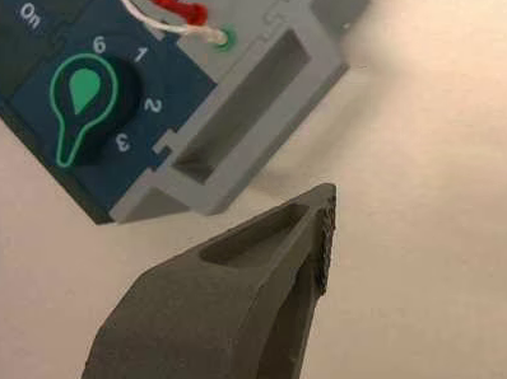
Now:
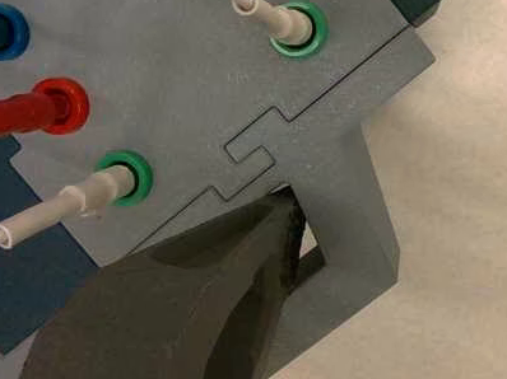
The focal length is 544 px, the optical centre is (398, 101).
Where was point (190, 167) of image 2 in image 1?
[249, 29]
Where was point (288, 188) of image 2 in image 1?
[290, 29]
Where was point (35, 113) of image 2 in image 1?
[188, 8]
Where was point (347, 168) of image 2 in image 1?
[314, 16]
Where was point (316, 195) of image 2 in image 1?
[302, 30]
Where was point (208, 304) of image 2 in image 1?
on the gripper
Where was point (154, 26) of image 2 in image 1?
out of view
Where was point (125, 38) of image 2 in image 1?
out of view
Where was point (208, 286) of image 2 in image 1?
on the gripper
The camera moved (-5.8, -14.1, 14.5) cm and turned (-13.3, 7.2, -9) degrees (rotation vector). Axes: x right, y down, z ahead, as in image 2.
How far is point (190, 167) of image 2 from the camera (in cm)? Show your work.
Same point in image 1: (249, 29)
Lens distortion: small
Without the rotation = (249, 29) rotated by (13.3, -7.2, 9) degrees = (185, -144)
Shift in y = -144 − 167 = -311 px
Pixels from centre = -144 − 101 = -245 px
Depth = (focal length × move down − pixels from centre × move ahead) ÷ shift = (544 × (-14.1) − (-245) × 14.5) ÷ (-311) = (-7670.4 − (-3552.5)) ÷ (-311) = -4117.9 ÷ (-311) = 13.2 cm
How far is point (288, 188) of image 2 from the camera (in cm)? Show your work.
Same point in image 1: (290, 29)
Lens distortion: small
Without the rotation = (290, 29) rotated by (13.3, -7.2, 9) degrees = (232, -135)
Shift in y = -135 − 188 = -323 px
Pixels from centre = -135 − 101 = -236 px
Depth = (focal length × move down − pixels from centre × move ahead) ÷ shift = (544 × (-14.1) − (-236) × 14.5) ÷ (-323) = (-7670.4 − (-3422)) ÷ (-323) = -4248.4 ÷ (-323) = 13.2 cm
